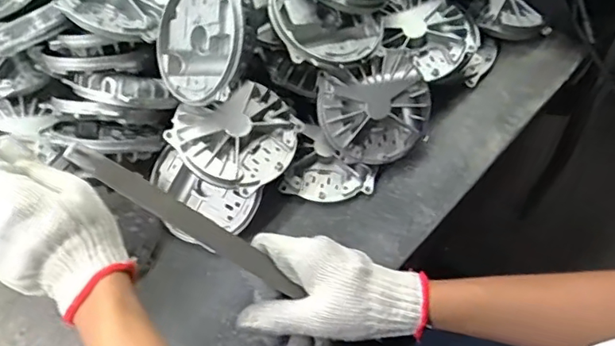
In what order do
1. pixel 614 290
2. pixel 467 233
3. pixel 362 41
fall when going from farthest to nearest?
pixel 467 233 > pixel 362 41 > pixel 614 290

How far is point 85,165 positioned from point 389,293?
0.256 meters

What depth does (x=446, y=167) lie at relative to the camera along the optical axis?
0.569 meters

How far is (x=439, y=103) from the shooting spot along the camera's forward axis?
1.948 feet

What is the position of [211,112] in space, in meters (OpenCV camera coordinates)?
(-0.085, -0.054, 0.486)

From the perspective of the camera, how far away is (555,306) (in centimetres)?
44.1

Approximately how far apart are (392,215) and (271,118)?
6.16 inches

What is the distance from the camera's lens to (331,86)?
51.4 cm

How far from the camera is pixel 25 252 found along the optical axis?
1.391 ft

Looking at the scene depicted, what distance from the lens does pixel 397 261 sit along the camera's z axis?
20.64 inches

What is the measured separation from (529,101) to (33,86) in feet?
1.722

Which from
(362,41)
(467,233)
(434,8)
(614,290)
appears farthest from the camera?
(467,233)

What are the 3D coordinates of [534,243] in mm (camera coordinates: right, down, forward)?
(600, 186, 1443)

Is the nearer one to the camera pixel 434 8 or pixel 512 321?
pixel 512 321

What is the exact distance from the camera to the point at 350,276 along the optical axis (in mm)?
438

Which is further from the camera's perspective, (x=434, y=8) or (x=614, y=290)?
(x=434, y=8)

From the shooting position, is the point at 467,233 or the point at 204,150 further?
the point at 467,233

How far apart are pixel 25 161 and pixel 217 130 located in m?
0.159

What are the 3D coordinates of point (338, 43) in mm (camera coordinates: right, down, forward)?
(29, -122, 511)

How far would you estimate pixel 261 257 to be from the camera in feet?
1.483

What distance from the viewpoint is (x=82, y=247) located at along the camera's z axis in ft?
1.419

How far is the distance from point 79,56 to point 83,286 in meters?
0.224

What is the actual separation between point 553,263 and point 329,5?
125.0cm
